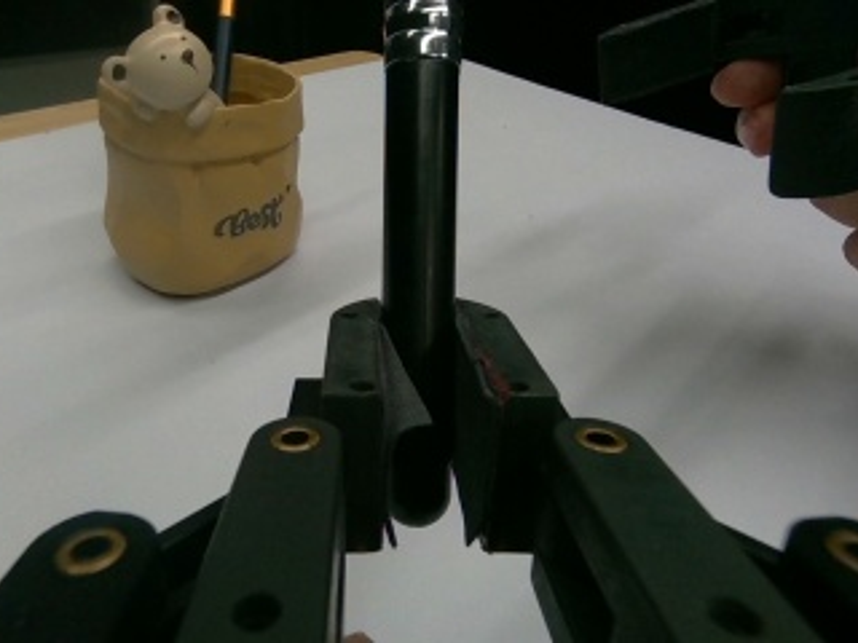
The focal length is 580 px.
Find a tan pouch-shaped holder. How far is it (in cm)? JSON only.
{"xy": [205, 196], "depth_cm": 21.5}
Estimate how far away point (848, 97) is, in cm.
11.2
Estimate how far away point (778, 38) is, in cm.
18.1
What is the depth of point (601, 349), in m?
0.238
